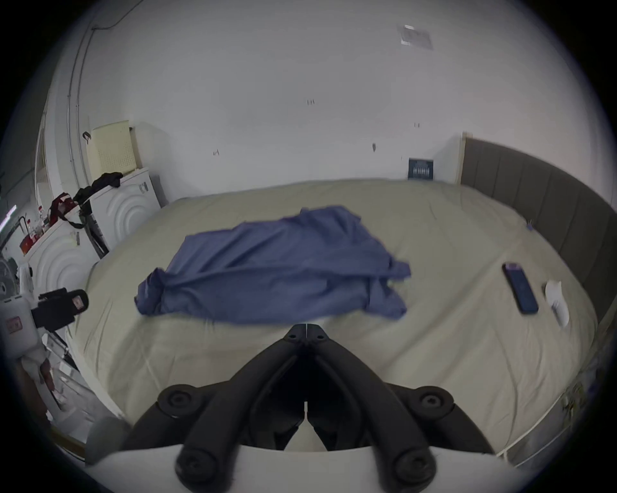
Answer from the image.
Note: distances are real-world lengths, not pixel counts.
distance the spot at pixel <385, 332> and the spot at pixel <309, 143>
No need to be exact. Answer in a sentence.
The distance is about 101 cm.
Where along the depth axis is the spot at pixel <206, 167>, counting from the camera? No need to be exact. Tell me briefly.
About 105 cm.
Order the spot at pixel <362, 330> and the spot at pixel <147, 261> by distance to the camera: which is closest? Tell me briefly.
the spot at pixel <362, 330>
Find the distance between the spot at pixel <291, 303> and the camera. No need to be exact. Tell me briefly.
Approximately 30 cm.
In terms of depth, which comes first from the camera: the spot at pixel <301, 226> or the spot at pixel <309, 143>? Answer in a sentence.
The spot at pixel <301, 226> is closer to the camera.
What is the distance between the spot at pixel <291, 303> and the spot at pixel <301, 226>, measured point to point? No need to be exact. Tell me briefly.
approx 25 cm
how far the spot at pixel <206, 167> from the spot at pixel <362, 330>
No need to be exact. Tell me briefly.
Best guess: 130 cm.
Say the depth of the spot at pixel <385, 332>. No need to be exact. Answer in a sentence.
Its depth is about 24 cm.
